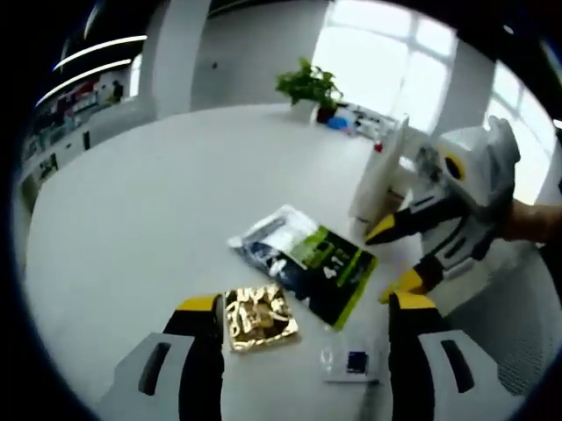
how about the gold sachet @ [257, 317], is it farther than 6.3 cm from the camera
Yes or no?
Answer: yes
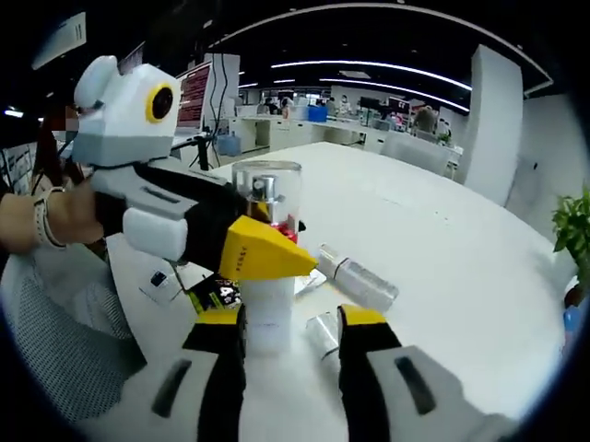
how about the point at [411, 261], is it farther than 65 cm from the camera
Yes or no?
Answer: no
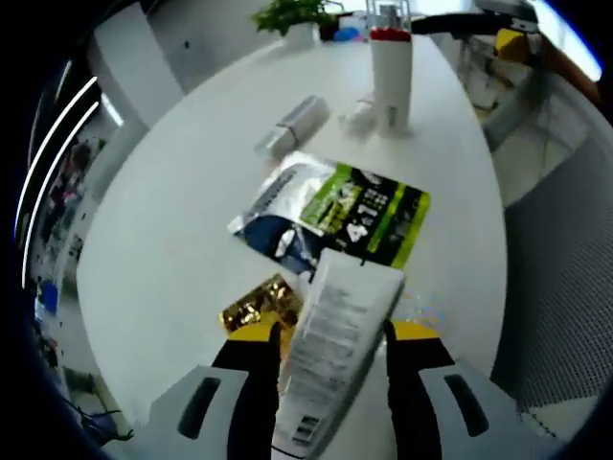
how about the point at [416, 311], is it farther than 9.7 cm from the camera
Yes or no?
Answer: yes
